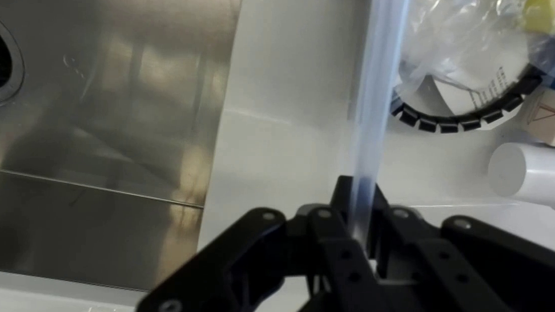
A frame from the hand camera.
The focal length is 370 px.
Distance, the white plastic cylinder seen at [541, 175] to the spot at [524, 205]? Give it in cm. ~6.6 cm
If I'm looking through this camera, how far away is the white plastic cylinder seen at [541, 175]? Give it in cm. The depth is 23.6 cm.
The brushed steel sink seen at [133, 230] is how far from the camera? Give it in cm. Around 43.0 cm.
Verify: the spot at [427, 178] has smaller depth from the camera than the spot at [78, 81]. Yes
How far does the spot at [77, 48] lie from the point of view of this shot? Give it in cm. The spot at [77, 48] sits about 39.8 cm away.
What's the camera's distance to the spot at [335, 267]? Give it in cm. The spot at [335, 267] sits about 9.1 cm away.
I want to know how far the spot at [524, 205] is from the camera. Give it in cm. Estimated at 29.1 cm.
